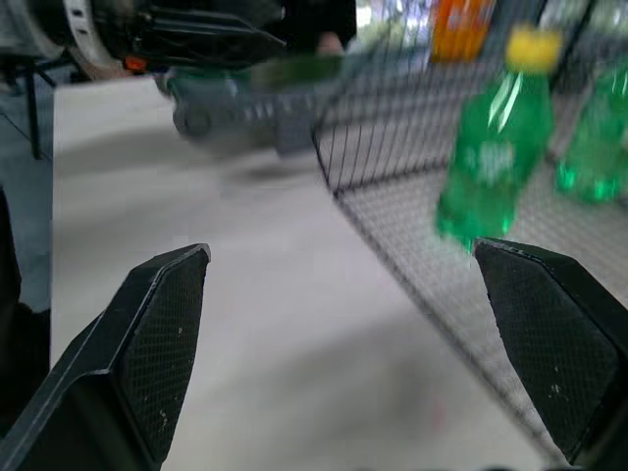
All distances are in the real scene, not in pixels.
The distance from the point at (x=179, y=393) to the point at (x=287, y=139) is 32.9 cm.
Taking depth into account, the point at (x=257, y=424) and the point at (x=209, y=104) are 24.8 cm apart.
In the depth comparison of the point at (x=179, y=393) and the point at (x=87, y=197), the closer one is the point at (x=179, y=393).
